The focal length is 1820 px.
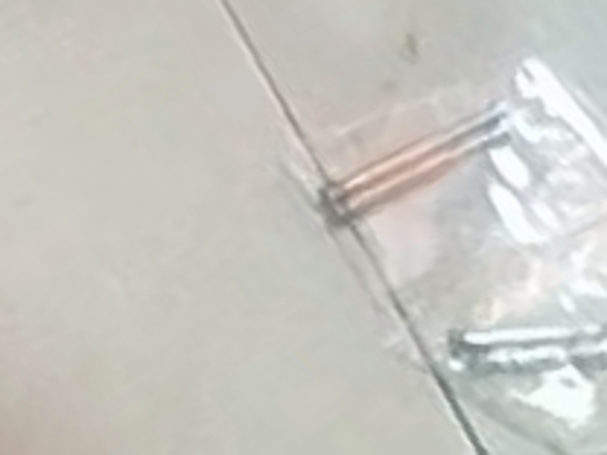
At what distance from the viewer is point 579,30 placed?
1.910 feet

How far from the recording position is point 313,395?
1.477 feet

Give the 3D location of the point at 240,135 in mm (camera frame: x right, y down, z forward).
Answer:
(-17, -25, 494)

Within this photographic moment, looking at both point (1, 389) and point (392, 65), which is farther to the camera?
point (392, 65)

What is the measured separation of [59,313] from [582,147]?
0.483ft

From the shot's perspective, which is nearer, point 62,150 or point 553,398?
point 553,398

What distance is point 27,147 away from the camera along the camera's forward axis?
48.6cm

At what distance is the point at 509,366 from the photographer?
44.7cm

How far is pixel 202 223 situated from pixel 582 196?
10.1 cm

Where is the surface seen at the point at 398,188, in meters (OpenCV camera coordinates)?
(0.025, -0.010, 0.478)

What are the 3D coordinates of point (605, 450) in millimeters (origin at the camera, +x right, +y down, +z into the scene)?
(72, 54, 439)

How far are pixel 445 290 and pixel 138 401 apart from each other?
8.2cm

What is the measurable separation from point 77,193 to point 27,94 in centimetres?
3.3

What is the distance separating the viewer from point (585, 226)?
1.569 feet

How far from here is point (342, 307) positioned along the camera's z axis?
0.464 metres

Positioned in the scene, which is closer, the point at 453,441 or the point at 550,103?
the point at 453,441

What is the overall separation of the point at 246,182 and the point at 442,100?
2.38 inches

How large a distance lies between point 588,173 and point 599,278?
3.3 cm

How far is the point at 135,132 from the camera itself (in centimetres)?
49.1

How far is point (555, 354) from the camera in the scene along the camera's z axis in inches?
17.64

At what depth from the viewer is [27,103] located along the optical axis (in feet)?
1.614
